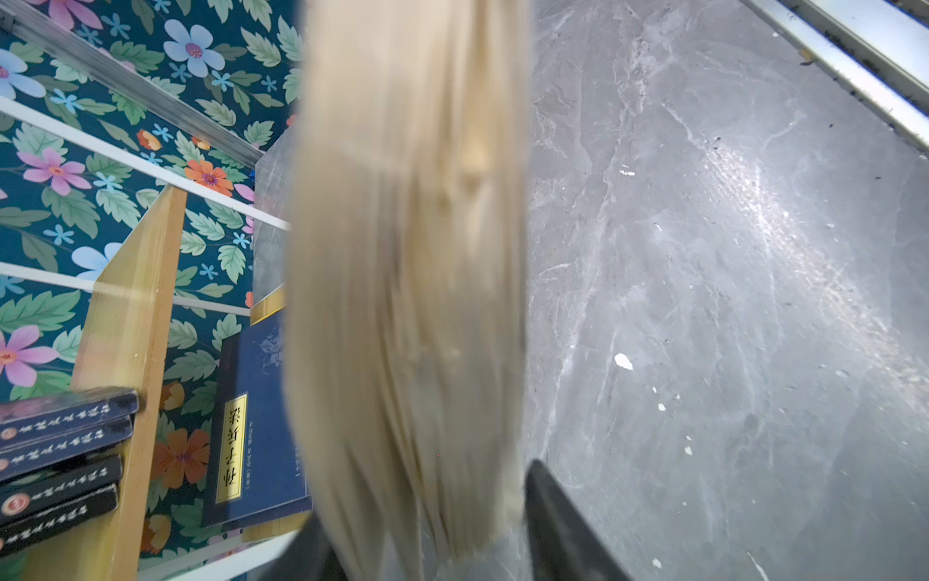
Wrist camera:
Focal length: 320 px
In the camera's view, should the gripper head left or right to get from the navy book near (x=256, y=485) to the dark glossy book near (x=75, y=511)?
left
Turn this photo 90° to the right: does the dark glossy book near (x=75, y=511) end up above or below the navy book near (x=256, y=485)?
above
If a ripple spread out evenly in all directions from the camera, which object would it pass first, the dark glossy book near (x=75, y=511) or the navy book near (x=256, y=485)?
the dark glossy book
